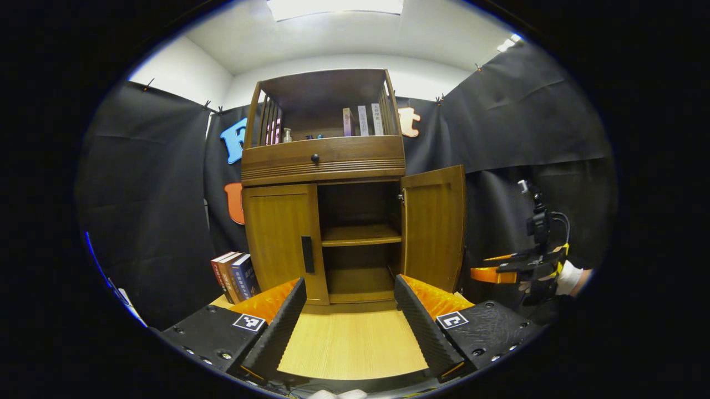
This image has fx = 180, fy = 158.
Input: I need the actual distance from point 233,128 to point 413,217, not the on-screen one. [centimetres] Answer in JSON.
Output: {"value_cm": 125}
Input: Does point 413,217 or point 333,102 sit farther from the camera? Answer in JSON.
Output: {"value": "point 333,102"}
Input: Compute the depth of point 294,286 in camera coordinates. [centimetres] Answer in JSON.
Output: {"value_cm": 12}
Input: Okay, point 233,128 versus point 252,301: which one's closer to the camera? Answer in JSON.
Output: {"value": "point 252,301"}
